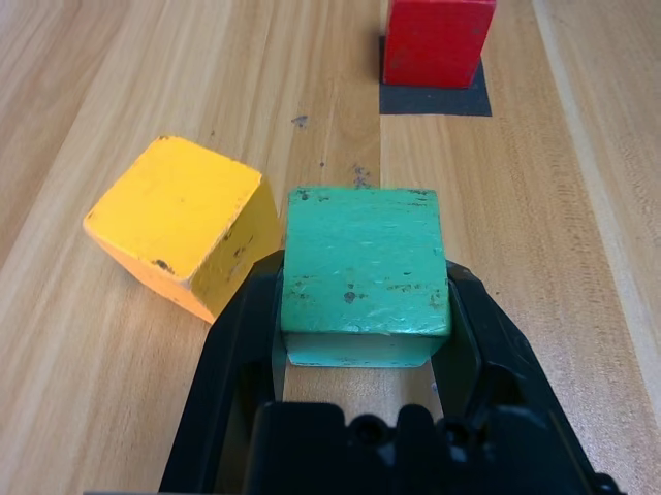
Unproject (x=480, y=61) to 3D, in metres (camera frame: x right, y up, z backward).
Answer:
(0.076, 0.094, -0.203)

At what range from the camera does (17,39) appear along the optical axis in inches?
8.74

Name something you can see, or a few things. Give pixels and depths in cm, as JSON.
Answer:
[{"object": "green block", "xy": [365, 264], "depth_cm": 10.5}, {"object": "yellow block", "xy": [182, 222], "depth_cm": 11.2}]

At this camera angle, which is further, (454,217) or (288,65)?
(288,65)

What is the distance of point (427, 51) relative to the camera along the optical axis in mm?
179

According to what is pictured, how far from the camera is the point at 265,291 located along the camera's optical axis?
0.322 ft

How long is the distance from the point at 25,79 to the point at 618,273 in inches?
11.09

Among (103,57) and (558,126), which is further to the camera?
(103,57)

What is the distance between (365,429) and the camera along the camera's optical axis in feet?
0.20

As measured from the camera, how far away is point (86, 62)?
212 millimetres

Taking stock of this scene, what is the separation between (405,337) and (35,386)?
12.2 centimetres

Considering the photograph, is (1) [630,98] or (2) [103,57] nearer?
(1) [630,98]

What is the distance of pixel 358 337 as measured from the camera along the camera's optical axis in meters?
0.10

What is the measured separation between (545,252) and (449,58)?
9.5 cm

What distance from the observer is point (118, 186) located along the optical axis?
0.12 meters

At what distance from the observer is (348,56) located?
0.21 metres

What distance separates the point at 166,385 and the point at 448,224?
0.379ft

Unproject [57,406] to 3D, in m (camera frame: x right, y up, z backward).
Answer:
(-0.087, -0.051, -0.130)
